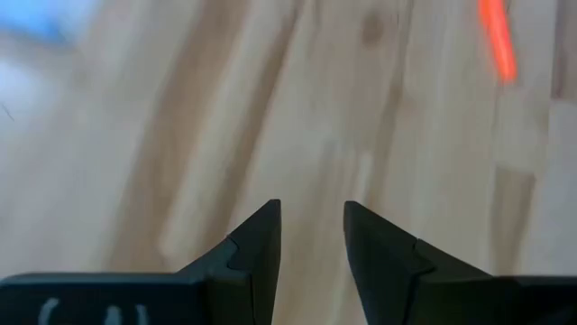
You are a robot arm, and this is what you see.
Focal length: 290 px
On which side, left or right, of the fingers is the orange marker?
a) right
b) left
a
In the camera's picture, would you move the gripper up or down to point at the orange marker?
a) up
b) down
a
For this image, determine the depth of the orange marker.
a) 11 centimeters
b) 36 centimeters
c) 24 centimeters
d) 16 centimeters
c
